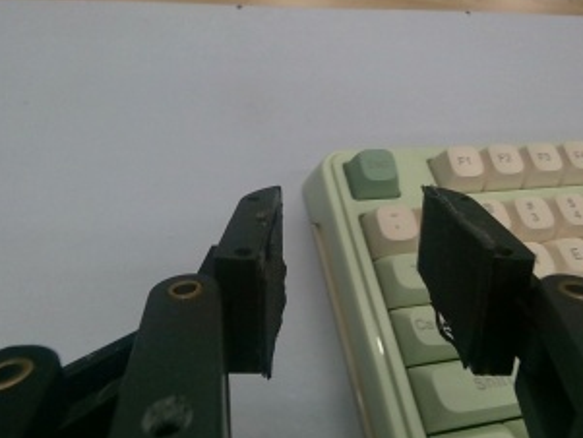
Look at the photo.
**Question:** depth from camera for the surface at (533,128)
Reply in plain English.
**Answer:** The distance from the camera to the surface at (533,128) comes out to 10.0 inches.

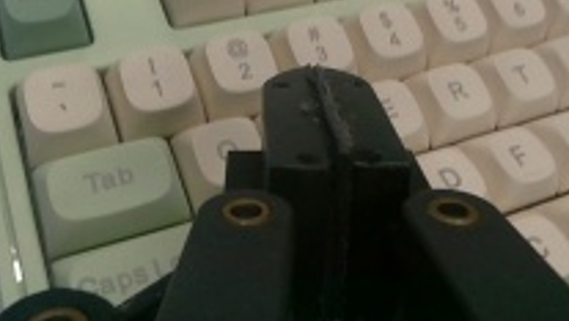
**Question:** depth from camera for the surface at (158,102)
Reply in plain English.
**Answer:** The distance from the camera to the surface at (158,102) comes out to 4.7 inches.

